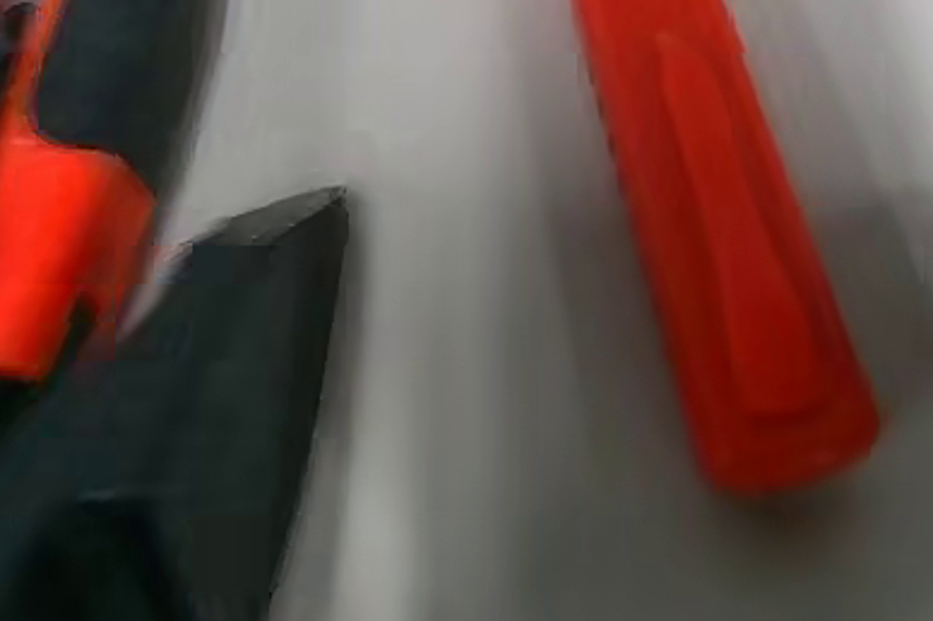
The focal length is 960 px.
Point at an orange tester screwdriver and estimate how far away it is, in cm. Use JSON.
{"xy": [773, 379], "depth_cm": 8.5}
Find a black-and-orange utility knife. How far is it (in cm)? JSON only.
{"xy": [3, 90], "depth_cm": 9.2}
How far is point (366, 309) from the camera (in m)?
0.099
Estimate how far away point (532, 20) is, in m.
0.113
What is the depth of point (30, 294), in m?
0.081
